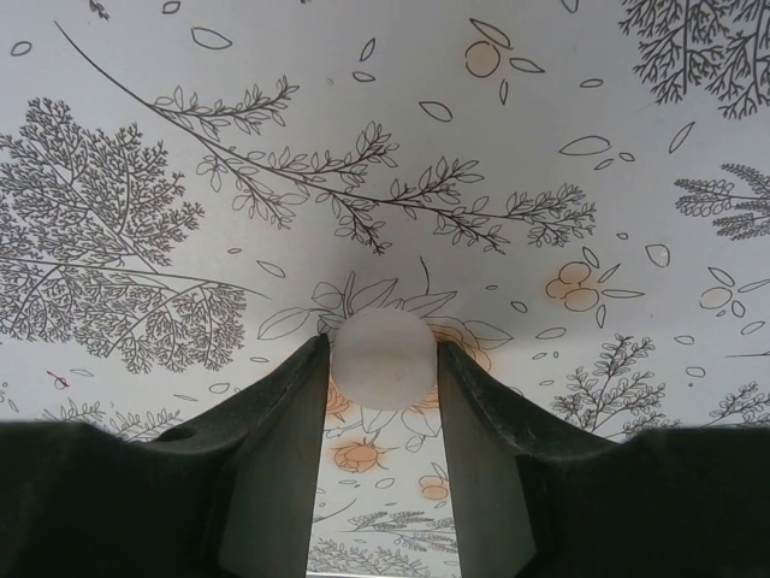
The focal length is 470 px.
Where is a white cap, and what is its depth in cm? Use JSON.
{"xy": [383, 349], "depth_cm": 14.1}
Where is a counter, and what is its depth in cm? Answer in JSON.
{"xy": [578, 145], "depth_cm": 11.0}
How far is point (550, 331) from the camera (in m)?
0.143
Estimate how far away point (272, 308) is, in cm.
14.4
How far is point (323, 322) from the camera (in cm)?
14.6
